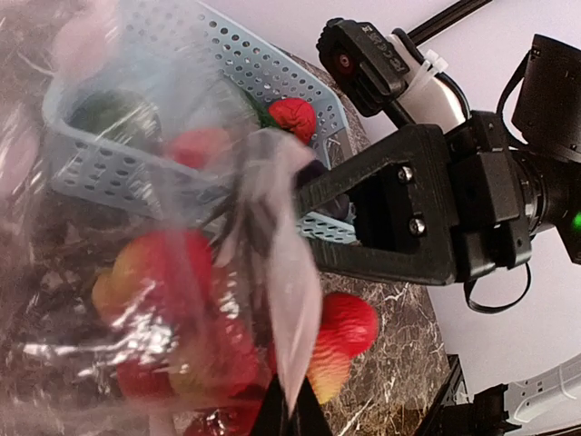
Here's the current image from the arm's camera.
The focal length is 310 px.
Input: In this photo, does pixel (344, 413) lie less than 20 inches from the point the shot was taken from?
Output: yes
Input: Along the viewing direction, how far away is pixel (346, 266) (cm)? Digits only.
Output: 11.5
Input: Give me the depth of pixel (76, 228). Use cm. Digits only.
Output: 18.5
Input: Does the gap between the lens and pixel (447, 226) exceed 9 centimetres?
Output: yes
